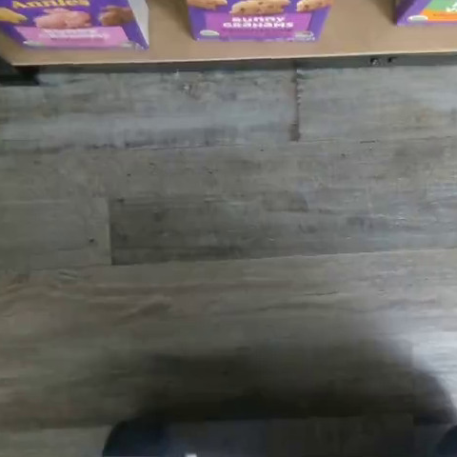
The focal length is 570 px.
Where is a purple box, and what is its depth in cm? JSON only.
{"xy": [216, 19], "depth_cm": 57.8}
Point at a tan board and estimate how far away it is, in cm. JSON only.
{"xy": [360, 29], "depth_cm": 64.8}
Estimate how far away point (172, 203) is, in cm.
71.3
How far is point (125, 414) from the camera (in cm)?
71.1
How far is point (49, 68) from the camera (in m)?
0.72
